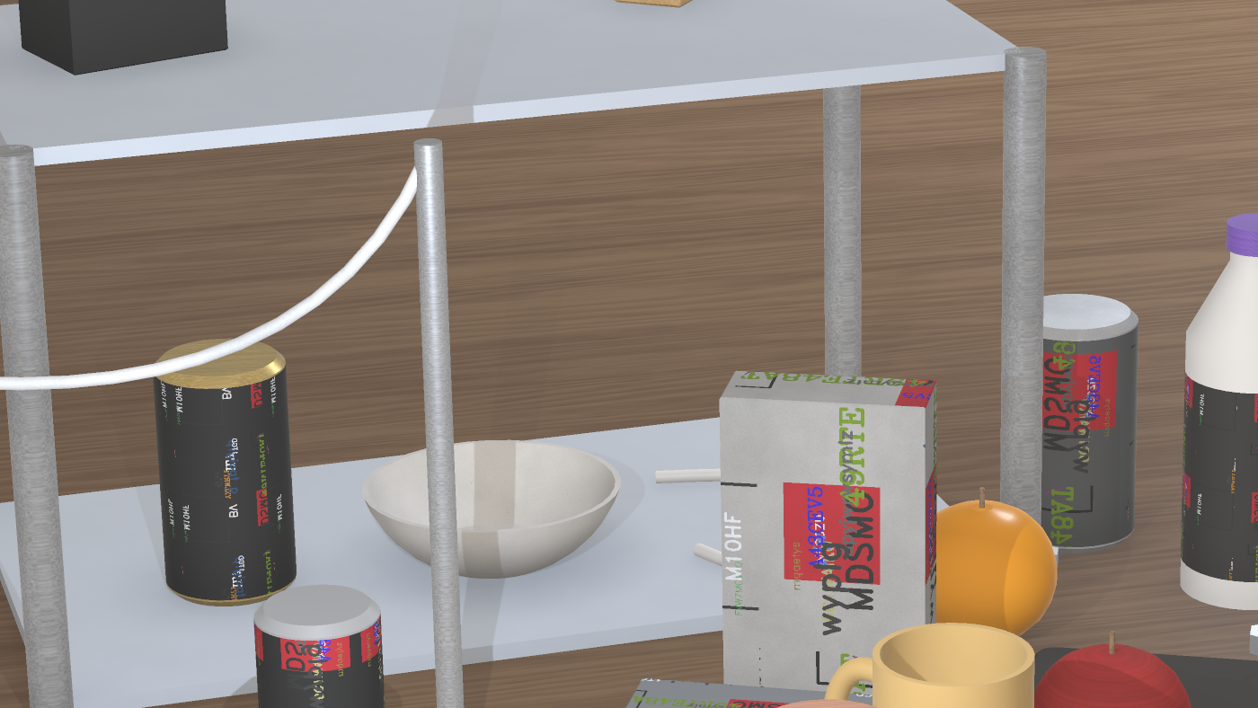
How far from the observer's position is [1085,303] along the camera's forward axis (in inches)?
82.43

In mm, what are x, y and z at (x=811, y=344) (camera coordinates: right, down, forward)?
(109, -6, 2418)

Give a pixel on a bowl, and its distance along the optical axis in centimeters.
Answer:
(499, 504), 212.3 centimeters

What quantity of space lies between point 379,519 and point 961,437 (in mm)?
381

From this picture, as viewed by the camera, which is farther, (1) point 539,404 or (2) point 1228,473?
(1) point 539,404

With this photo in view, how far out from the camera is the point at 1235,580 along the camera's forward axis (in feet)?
6.608

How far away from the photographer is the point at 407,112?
1.879 meters

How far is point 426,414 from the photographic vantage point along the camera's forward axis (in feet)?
5.802

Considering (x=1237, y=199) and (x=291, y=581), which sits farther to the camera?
(x=1237, y=199)

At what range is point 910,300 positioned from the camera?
2.492 m

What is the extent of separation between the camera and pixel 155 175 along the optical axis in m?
2.787

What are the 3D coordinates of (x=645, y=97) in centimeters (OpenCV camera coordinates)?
(0.8, -12.1, 191.0)

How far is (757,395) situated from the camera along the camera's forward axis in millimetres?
1843

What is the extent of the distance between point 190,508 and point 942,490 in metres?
0.423

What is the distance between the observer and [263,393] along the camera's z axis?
1999 mm

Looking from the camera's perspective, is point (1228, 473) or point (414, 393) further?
point (414, 393)

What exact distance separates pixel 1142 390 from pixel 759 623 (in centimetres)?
52.1

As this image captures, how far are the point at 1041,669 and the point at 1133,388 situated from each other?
0.681ft
